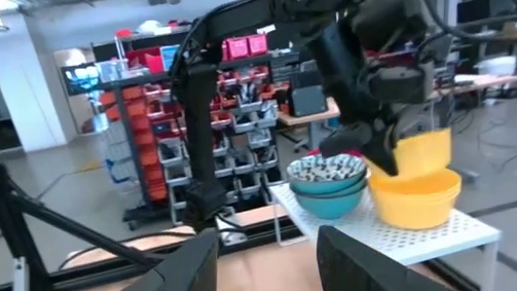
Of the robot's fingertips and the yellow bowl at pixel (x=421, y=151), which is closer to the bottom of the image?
The robot's fingertips.
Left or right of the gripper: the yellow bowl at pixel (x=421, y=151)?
Right.
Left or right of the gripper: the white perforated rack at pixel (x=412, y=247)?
Right.
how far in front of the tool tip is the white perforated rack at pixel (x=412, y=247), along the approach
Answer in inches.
10.8 inches.
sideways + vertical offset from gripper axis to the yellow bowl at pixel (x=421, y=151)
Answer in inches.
9.3 inches right and 2.3 inches down.
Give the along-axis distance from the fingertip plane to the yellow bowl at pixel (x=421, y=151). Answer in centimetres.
32.7 centimetres.
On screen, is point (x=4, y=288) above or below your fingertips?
Below.
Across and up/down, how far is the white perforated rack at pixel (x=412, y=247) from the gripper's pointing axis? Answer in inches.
8.7 inches right and 6.8 inches down.
